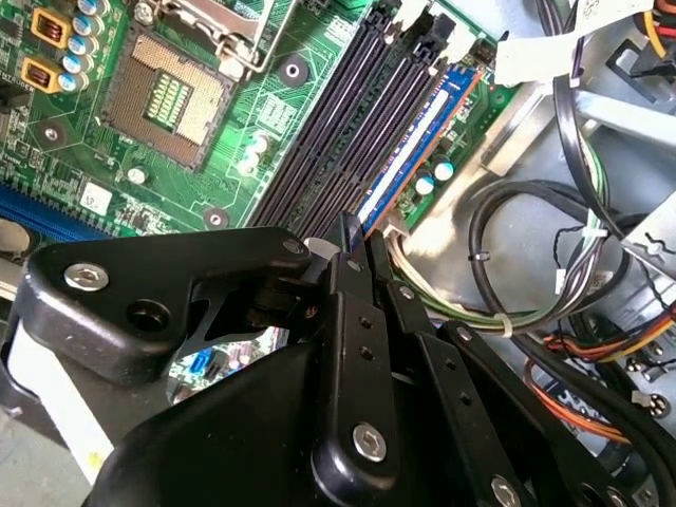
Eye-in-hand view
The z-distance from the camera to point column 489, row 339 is 9 in.
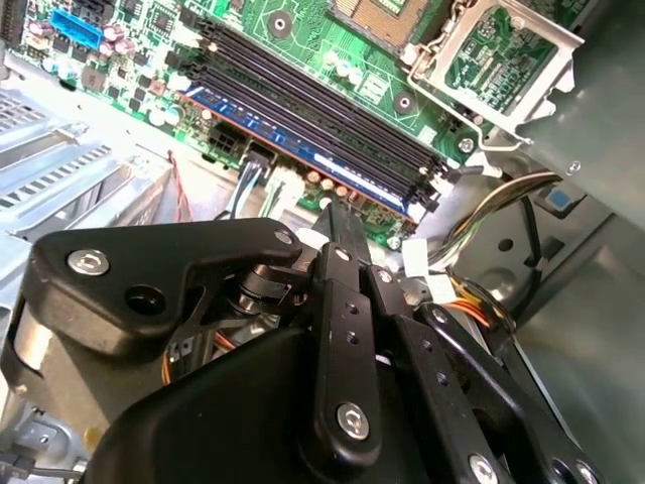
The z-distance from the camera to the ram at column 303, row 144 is 8 in.
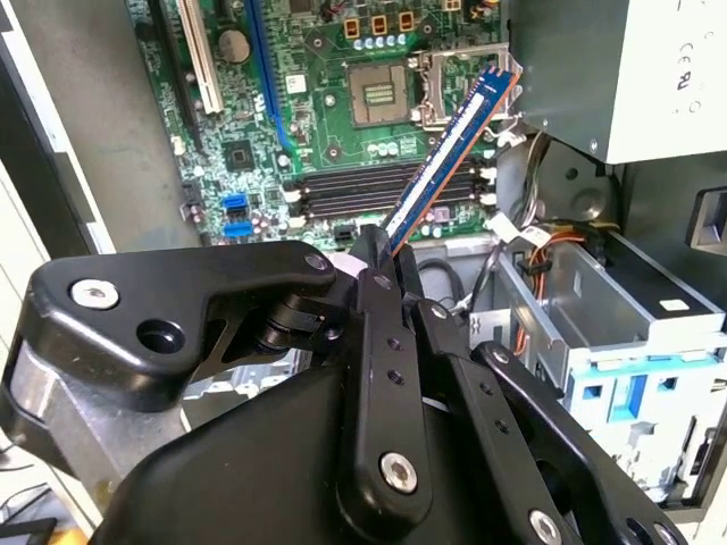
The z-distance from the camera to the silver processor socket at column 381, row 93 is 13 in.
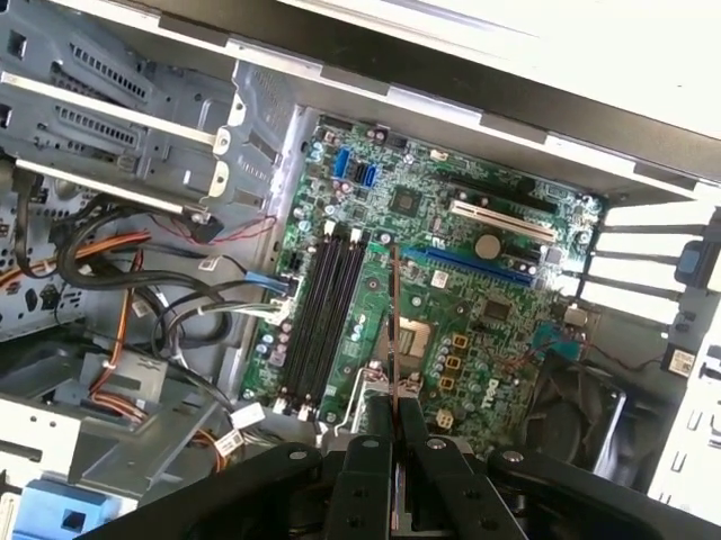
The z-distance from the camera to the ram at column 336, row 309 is 14 in.
